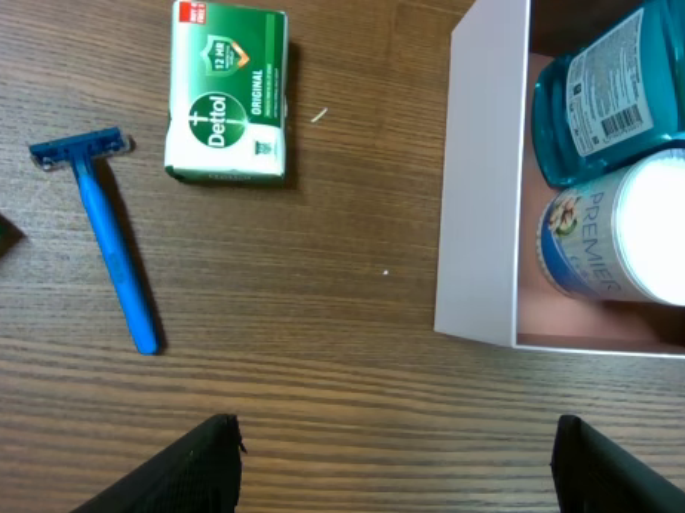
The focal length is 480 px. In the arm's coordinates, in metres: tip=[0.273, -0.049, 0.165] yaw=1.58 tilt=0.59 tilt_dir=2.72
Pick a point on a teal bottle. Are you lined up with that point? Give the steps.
Teal bottle: pixel (663, 83)
Where the gripper would land: (309, 351)
Offset right in the image: about 0.145 m
Offset up in the image: about 0.127 m
Image right, in the arm's axes = (cos(yaw), sin(yaw)) = (cos(1.58), sin(1.58)) = (-0.009, 1.000)
Image up, in the arm's axes = (-sin(yaw), cos(yaw)) = (-1.000, -0.009)
Move = offset right * image right + offset up * image up = 0.145 * (-0.009, 1.000) + 0.127 * (-1.000, -0.009) = (-0.128, 0.144) m
Goal = tip + move = (0.273, -0.049) + (-0.128, 0.144) = (0.145, 0.095) m
Length of the move = sqrt((-0.128)^2 + 0.144^2) = 0.193 m
Lined up (within 0.02 m)? 0.193 >= 0.02, so no
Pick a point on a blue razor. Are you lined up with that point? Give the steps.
Blue razor: pixel (74, 150)
Where the gripper would land: (309, 351)
Offset right in the image: about -0.115 m
Offset up in the image: about 0.098 m
Image right, in the arm's axes = (cos(yaw), sin(yaw)) = (cos(1.58), sin(1.58)) = (-0.009, 1.000)
Image up, in the arm's axes = (-sin(yaw), cos(yaw)) = (-1.000, -0.009)
Move = offset right * image right + offset up * image up = -0.115 * (-0.009, 1.000) + 0.098 * (-1.000, -0.009) = (-0.097, -0.116) m
Goal = tip + move = (0.273, -0.049) + (-0.097, -0.116) = (0.176, -0.165) m
Length of the move = sqrt((-0.097)^2 + (-0.116)^2) = 0.151 m
Lined up (within 0.02 m)? 0.151 >= 0.02, so no
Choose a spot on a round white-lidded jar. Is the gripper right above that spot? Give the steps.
Round white-lidded jar: pixel (627, 245)
Where the gripper would land: (309, 351)
Offset right in the image: about 0.145 m
Offset up in the image: about 0.056 m
Image right, in the arm's axes = (cos(yaw), sin(yaw)) = (cos(1.58), sin(1.58)) = (-0.009, 1.000)
Image up, in the arm's axes = (-sin(yaw), cos(yaw)) = (-1.000, -0.009)
Move = offset right * image right + offset up * image up = 0.145 * (-0.009, 1.000) + 0.056 * (-1.000, -0.009) = (-0.057, 0.144) m
Goal = tip + move = (0.273, -0.049) + (-0.057, 0.144) = (0.216, 0.095) m
Length of the move = sqrt((-0.057)^2 + 0.144^2) = 0.155 m
Lined up (within 0.02 m)? 0.155 >= 0.02, so no
